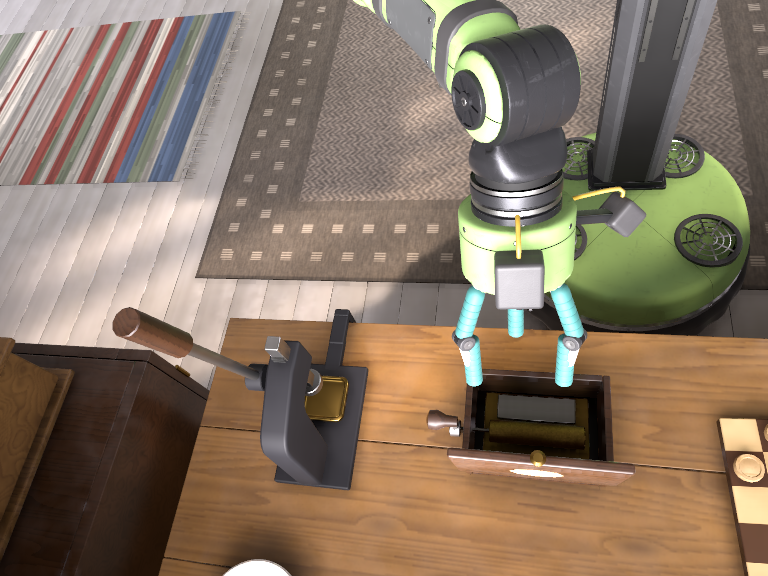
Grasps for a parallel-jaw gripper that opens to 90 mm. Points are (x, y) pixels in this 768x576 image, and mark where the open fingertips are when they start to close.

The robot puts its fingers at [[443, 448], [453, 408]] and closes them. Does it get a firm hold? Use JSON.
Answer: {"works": true}

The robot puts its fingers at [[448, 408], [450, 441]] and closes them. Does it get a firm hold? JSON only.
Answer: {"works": true}

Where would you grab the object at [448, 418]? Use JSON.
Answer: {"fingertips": [[442, 444], [445, 409]]}

